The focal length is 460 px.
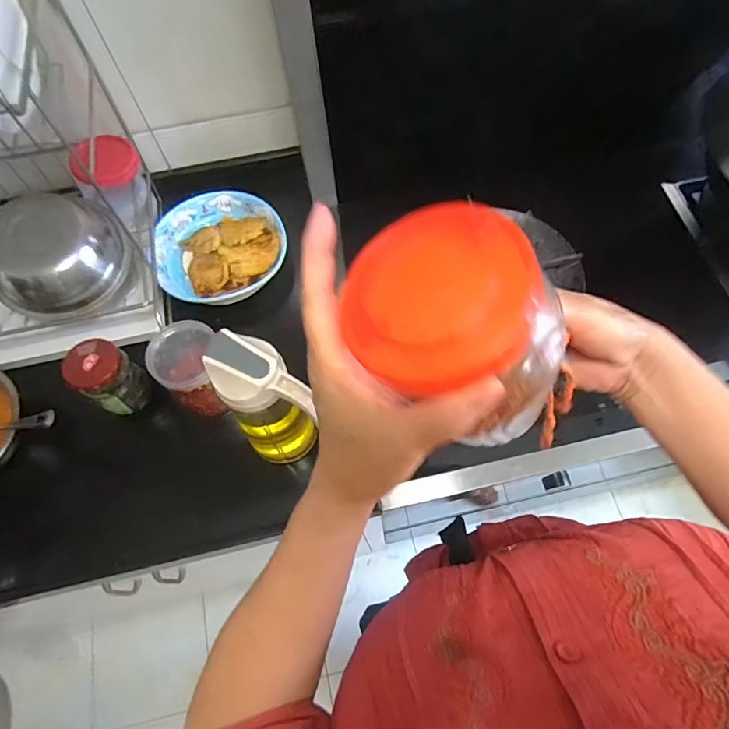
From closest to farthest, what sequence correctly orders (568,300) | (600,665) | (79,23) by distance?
(600,665) → (568,300) → (79,23)

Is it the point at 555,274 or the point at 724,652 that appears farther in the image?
the point at 555,274

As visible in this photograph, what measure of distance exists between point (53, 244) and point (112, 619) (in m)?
0.953

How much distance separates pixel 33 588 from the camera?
73.2cm

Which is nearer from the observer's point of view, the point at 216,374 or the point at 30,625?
the point at 216,374

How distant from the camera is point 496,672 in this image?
0.237 metres

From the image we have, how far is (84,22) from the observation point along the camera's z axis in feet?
1.973

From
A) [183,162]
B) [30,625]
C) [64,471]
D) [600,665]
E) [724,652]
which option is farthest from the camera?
[30,625]

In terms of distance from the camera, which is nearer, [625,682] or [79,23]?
[625,682]

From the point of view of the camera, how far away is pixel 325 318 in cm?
24.4

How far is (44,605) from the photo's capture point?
119.6 cm

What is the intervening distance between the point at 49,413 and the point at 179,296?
23.1cm

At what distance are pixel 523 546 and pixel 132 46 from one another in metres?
0.743

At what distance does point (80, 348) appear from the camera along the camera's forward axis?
567 millimetres

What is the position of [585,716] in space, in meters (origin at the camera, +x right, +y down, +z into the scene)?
(0.103, 0.165, 0.197)

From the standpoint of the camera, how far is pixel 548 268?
26.06 inches

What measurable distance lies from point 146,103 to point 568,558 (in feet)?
2.527

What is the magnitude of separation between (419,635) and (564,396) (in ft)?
0.657

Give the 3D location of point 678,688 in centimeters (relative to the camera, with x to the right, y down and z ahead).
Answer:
(14.6, 15.0, 19.5)

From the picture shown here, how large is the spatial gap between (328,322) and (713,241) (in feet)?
2.318

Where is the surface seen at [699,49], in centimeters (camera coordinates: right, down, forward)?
(56.5, -52.4, 81.7)

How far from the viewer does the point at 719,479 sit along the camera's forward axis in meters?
0.320

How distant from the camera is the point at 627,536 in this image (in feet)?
0.901
